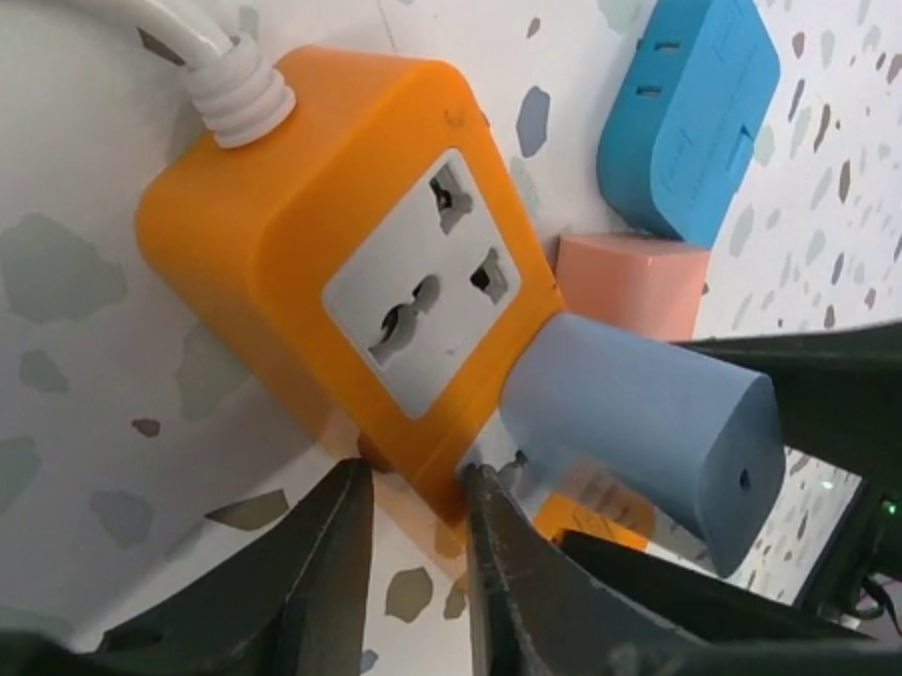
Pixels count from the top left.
Question: If x runs from the photo's left edge rightward, is the orange power strip's x minus the pink block @ column 639, row 283's x positive? Answer in JSON.
Answer: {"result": "no"}

Question: To slide the pink block @ column 639, row 283 horizontally in the image until it touches the orange power strip, which way does the pink block @ column 639, row 283 move, left or right? Answer in JSON.
Answer: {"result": "left"}

Question: If someone blew on the blue-grey plug from the side facing the middle of the photo, which way would it drift in the image, left or right? Answer in JSON.
Answer: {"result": "right"}

Question: Fill the blank with left or right so the sentence is incorrect for the camera view: 'The gripper is not to the ___ of the blue adapter.'
Answer in JSON.
Answer: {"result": "left"}

Question: Which answer, left or right, is the mistaken side of the gripper where the blue adapter sits in the camera view? Answer in JSON.
Answer: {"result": "left"}

